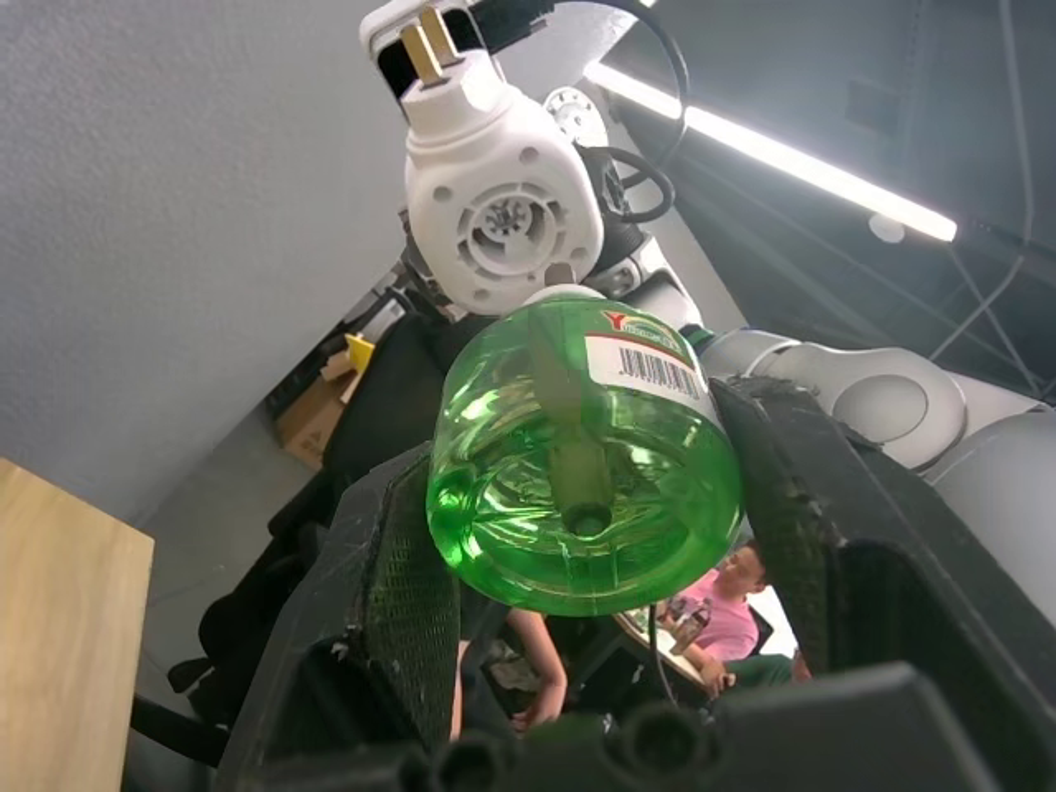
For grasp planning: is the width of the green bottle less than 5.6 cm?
yes
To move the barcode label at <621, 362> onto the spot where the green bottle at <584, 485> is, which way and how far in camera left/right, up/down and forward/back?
left: 0.5 cm, down: 1.7 cm and forward: 0.0 cm
